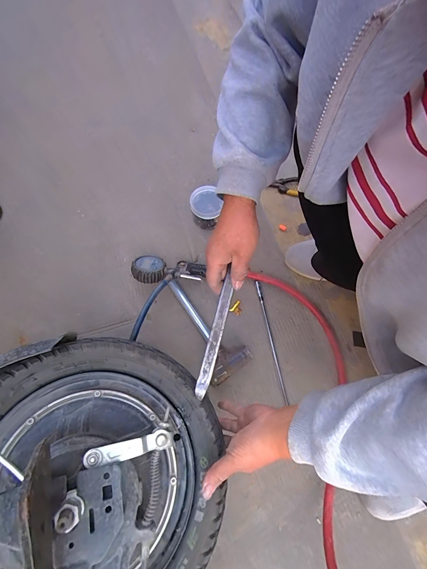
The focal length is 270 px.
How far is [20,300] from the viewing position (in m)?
0.600

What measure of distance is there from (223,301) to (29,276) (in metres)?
0.502

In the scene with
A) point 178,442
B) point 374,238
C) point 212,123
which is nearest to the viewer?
point 374,238

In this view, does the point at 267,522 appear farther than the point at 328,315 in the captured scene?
No

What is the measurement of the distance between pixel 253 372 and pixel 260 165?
0.395m

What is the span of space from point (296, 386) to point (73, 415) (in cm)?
39.6

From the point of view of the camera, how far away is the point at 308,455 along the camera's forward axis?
291 millimetres

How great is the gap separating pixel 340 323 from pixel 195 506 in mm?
428

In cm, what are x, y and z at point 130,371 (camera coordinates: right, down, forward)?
(-11.7, 12.4, 38.5)

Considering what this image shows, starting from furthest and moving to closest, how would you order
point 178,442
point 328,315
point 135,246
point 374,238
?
1. point 135,246
2. point 328,315
3. point 178,442
4. point 374,238

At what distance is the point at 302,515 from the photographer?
468mm

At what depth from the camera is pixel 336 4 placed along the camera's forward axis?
0.184 meters

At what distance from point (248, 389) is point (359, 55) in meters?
0.511

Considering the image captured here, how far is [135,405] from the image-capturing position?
1.215ft

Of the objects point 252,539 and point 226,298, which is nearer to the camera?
point 226,298

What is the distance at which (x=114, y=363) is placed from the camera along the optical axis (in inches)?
14.99

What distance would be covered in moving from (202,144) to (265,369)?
660 mm

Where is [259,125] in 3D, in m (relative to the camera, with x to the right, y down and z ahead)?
(0.055, -0.190, 0.324)

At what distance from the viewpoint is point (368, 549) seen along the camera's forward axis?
1.480 feet

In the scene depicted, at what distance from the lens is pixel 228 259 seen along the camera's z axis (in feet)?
1.192

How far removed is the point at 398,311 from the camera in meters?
0.218

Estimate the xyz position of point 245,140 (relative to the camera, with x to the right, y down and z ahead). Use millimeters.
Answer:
(39, -173, 326)
